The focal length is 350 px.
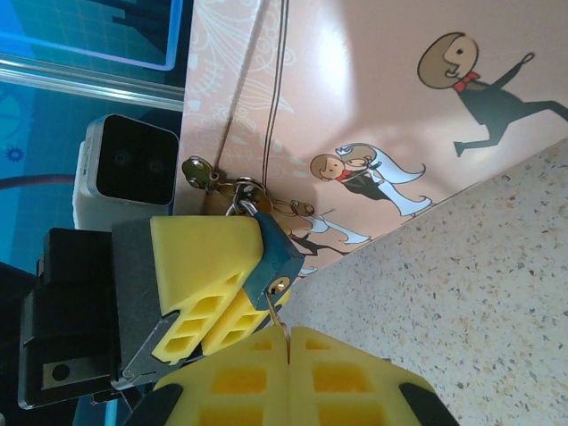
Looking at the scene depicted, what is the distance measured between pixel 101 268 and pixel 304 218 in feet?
0.299

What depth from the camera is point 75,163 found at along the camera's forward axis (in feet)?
2.385

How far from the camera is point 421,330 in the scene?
21.2cm

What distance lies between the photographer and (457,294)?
18.9 centimetres

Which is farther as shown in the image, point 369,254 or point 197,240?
point 369,254

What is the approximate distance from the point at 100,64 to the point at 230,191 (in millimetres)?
756

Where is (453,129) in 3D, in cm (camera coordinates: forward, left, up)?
(8.6, -4.2, 2.1)

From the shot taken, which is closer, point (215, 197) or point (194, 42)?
point (194, 42)

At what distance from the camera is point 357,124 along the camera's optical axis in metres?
0.093

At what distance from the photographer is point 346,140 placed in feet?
0.323

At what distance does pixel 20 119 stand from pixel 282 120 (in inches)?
32.62

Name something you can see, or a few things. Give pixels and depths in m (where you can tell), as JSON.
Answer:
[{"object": "padlock", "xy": [272, 254], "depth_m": 0.112}, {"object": "key", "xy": [275, 315]}, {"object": "keyhole", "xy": [279, 285], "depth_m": 0.115}]

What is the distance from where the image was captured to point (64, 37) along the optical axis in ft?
2.127

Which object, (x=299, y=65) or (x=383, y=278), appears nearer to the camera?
(x=299, y=65)

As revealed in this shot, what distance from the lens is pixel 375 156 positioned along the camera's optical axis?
0.331ft

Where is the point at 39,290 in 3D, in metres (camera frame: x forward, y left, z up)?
(0.135, 0.095, -0.030)

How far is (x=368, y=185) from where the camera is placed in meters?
0.112
